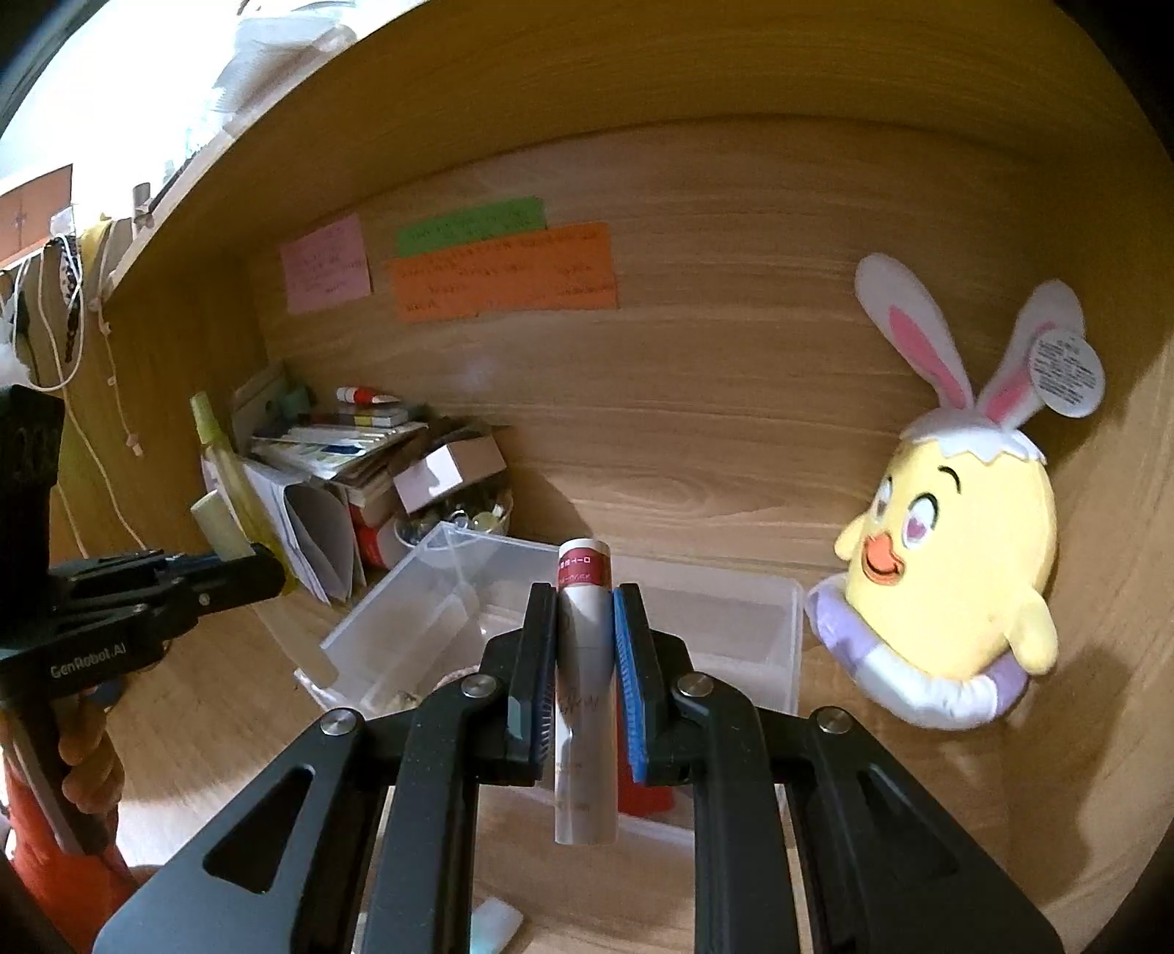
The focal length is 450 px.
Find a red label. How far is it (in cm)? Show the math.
Pixel: (580, 564)
Edges: (558, 568), (610, 568)
Apparent size = 610 − 558 = 52 px
Actual size ≈ 1.5 cm
Depth = focal length × actual size ÷ apparent size = 450 × 1.5 ÷ 52 = 13.0 cm
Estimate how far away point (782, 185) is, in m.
0.223
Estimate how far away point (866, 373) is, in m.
0.262
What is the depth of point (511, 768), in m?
0.066
